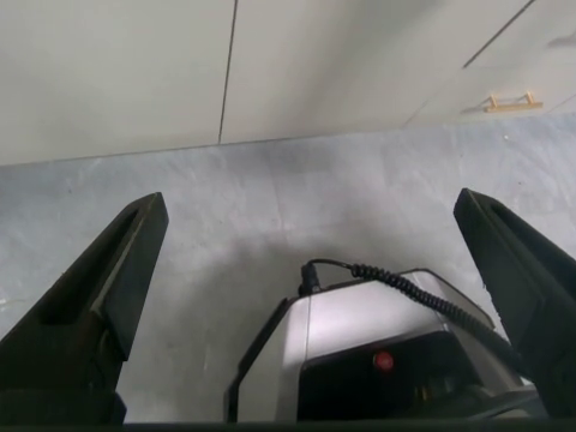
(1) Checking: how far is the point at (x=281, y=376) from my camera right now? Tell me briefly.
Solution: 0.528 m from the camera.
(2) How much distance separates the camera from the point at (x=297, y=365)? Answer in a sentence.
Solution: Its depth is about 0.539 m.
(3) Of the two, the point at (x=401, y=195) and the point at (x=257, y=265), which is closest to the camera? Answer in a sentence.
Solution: That's the point at (x=257, y=265).
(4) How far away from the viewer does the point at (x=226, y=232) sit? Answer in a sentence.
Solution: It's 0.813 m away.
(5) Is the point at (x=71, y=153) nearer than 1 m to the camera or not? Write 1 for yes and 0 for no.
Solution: 1
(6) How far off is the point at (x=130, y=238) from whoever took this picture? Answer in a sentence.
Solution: It's about 0.128 m away.
